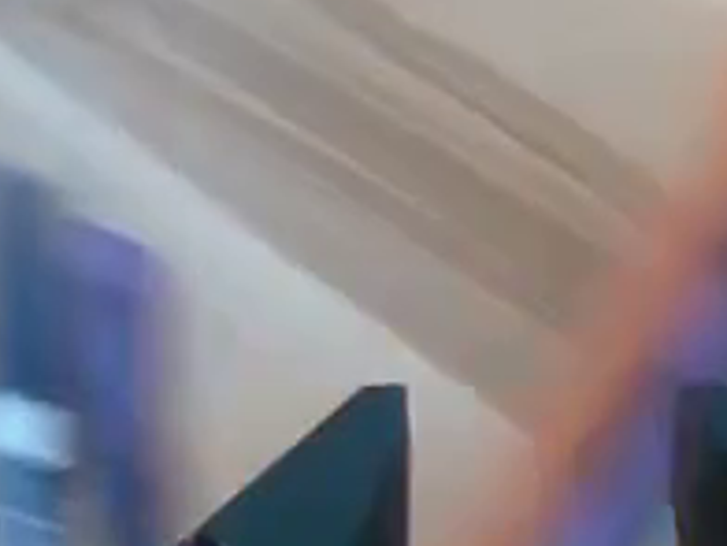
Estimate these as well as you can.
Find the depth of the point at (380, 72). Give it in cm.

24.0 cm

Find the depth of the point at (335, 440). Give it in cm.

9.2 cm

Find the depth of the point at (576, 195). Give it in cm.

22.9 cm

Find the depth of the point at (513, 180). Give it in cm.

23.1 cm

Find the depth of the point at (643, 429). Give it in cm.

21.9 cm

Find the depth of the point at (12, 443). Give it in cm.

24.1 cm

